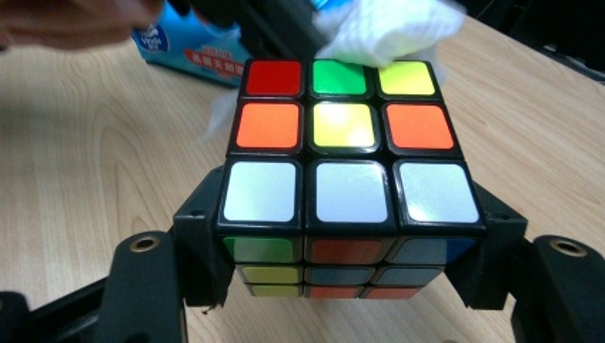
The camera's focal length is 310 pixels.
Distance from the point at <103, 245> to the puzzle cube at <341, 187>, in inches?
Around 6.5 inches.
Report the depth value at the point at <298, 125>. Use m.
About 0.069 metres from the camera.
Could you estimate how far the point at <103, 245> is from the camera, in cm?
16.9 centimetres.
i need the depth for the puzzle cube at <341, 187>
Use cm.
That's 6.0 centimetres.
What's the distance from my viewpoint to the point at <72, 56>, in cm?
Approximately 28.4 centimetres.
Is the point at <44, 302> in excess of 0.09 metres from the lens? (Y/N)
Y
